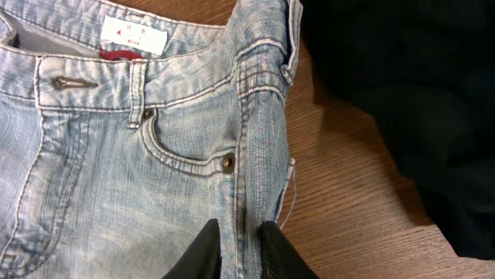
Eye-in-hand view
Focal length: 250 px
Prompt: Given the white label, is the denim shorts at pixel column 145, row 149 down or up from it in the picture?
Response: Down.

Prompt: Is the white label thinner than 0.04m in width?
Response: Yes.

Prompt: Keeping the white label where it is, which way must the black garment at pixel column 403, row 51 be moved to reach it, right or left?
Response: Left.

